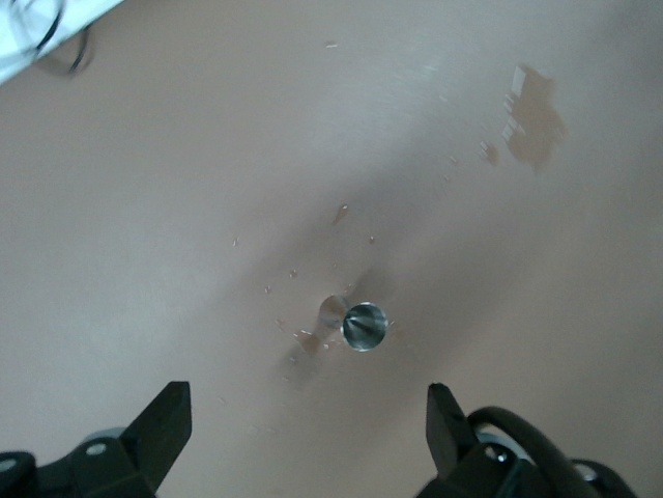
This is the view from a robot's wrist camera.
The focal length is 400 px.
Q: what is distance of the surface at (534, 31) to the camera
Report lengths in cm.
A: 60.1 cm.
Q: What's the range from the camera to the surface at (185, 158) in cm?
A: 47.3 cm.
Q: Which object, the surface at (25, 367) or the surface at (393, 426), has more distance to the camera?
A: The surface at (393, 426).
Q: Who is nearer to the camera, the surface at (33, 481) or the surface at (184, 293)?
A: The surface at (33, 481).
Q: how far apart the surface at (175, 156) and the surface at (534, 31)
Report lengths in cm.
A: 55.1 cm.
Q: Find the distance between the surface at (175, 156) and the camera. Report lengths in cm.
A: 47.0 cm.
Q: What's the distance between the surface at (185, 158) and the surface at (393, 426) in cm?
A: 42.9 cm.
